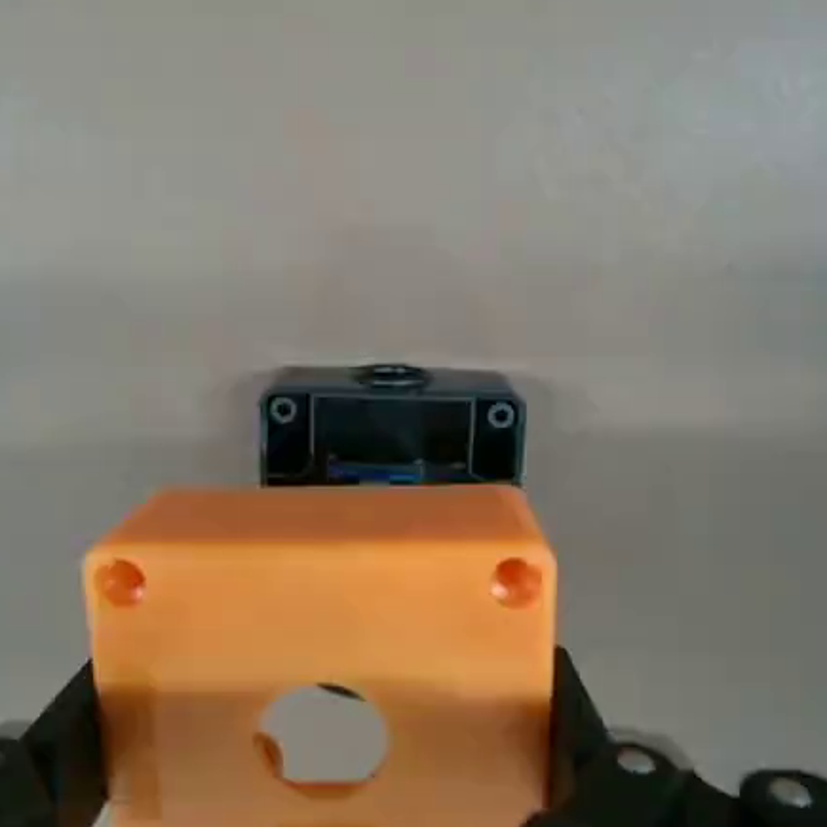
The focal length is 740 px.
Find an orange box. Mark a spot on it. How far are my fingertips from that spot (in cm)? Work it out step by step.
Where the fingertips would meet: pixel (338, 662), depth ≈ 15.6 cm
Orange box: pixel (232, 597), depth ≈ 11.8 cm
Forward = object depth - fingertip depth = 11.8 - 15.6 = -3.8 cm
Right of the fingertips ≈ -1.5 cm
Down from the fingertips ≈ -2.3 cm
Straight-line distance = sqrt(forward^2 + right^2 + down^2) = sqrt((-3.8)^2 + (-1.5)^2 + (-2.3)^2) = 4.7 cm
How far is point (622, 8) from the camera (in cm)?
19.6
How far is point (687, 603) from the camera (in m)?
0.24
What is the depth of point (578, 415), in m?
0.23
